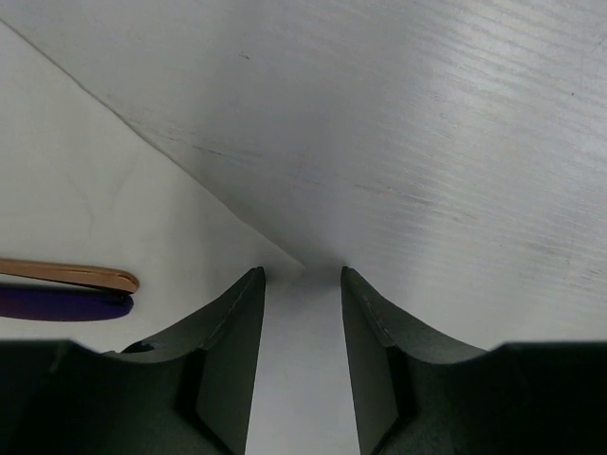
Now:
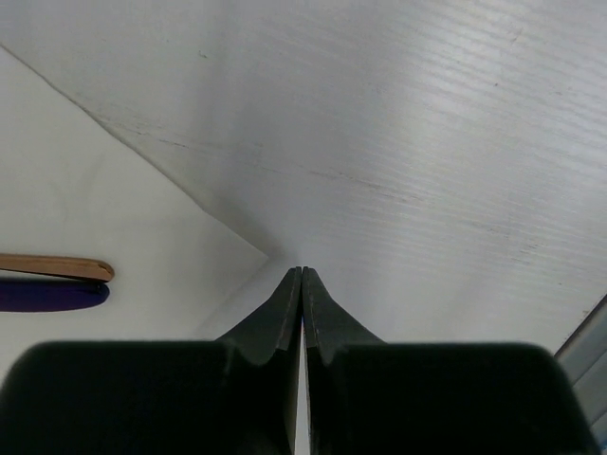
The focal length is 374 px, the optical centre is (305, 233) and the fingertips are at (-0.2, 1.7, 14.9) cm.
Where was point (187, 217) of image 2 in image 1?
[221, 226]
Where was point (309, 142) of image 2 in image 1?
[356, 153]
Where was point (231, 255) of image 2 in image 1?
[267, 265]
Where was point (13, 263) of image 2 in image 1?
[33, 271]
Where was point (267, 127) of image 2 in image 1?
[311, 136]
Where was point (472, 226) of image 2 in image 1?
[529, 247]
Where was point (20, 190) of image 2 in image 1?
[43, 194]
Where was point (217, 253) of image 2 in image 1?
[251, 264]
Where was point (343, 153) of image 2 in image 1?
[393, 165]
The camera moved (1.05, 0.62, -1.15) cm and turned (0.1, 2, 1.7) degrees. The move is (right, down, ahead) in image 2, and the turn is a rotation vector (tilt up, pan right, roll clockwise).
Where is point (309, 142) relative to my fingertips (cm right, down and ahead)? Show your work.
Same point in image 1: (356, 153)
Lens distortion: small
Corrected for the turn = (356, 153) rotated by (-0.1, -2, -1.7) degrees = (340, 153)
Shift in x = 340 - 309 = 31 px
Pixels from centre = 340 - 305 = 35 px
Depth = (focal length * move right - pixels from centre * move ahead) / shift = (374 * 1.05 - 35 * (-1.15)) / 31 = (392.7 - (-40.25)) / 31 = 432.95 / 31 = 14.0 cm
Right of the camera = (x - centre x) * depth / focal length = (309 - 305) * 14.0 / 374 = 0.1 cm
Down from the camera = (y - centre y) * depth / focal length = (142 - 233) * 14.0 / 374 = -3.4 cm
Offset = (right, down, depth) - fingertips = (0.1, -3.4, 14.0) - (-0.2, 1.7, 14.9) = (0.3, -5.1, -0.9) cm
Between the fingers? no
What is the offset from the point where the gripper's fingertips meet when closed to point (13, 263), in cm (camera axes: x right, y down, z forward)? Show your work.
Same point in image 1: (33, 271)
Lens distortion: small
Corrected for the turn = (33, 271) rotated by (-0.1, -2, -1.7) degrees = (14, 281)
Shift in y = 281 - 263 = 18 px
Pixels from centre = 281 - 233 = 48 px
Depth = (focal length * move down - pixels from centre * move ahead) / shift = (374 * 0.62 - 48 * (-1.15)) / 18 = (231.88 - (-55.2)) / 18 = 287.08 / 18 = 15.9 cm
Right of the camera ≈ -12.6 cm
Down from the camera ≈ 1.3 cm
Offset = (right, down, depth) - fingertips = (-12.6, 1.3, 15.9) - (-0.2, 1.7, 14.9) = (-12.4, -0.4, 1.0) cm
Between the fingers? no
